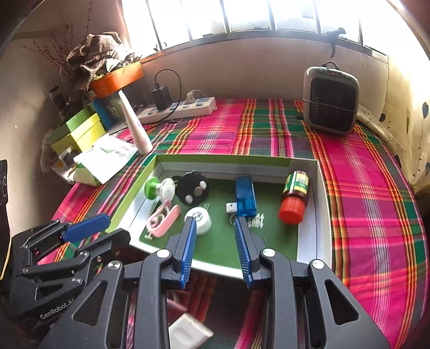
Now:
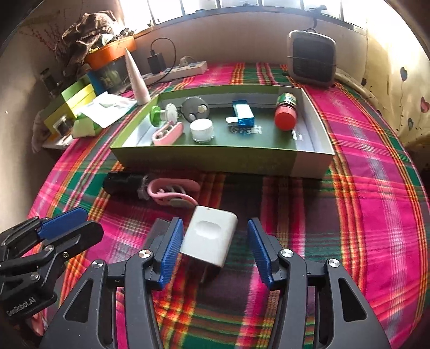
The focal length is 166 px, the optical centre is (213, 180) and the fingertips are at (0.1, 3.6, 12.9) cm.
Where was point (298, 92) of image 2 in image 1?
[312, 166]
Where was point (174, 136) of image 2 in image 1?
[169, 223]
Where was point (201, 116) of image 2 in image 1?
[198, 199]
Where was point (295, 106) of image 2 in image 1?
[305, 194]
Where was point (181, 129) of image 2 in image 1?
[177, 213]
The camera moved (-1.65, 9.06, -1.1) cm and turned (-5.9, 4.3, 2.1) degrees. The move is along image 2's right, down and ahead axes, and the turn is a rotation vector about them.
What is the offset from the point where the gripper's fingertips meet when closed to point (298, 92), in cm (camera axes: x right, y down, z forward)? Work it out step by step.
Match in image 1: (312, 166)
Lens distortion: too large to triangulate
Depth by eye ~ 20.1 cm
Right of the camera ~ 12.8 cm
Down from the camera ~ -13.2 cm
Offset = (right, down, depth) - fingertips = (12.8, -13.2, 20.1) - (0.1, 3.6, 12.9) = (12.7, -16.8, 7.2) cm
Would the fingertips close on that exact spot? no
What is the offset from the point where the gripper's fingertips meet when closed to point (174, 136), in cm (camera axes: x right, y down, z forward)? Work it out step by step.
Match in image 1: (169, 223)
Lens distortion: small
Corrected for the turn = (169, 223) rotated by (5.9, -4.3, -2.1) degrees = (158, 208)
Shift in y = 208 - 136 = 72 px
Pixels from centre = 208 - 180 = 28 px
Depth = (focal length * move down - pixels from centre * move ahead) / shift = (166 * 9.06 - 28 * (-1.1)) / 72 = (1503.96 - (-30.8)) / 72 = 1534.76 / 72 = 21.3 cm
Right of the camera ~ -5.3 cm
Down from the camera ~ -5.9 cm
Offset = (right, down, depth) - fingertips = (-5.3, -5.9, 21.3) - (0.1, 3.6, 12.9) = (-5.4, -9.5, 8.4) cm
Would the fingertips close on that exact spot? no
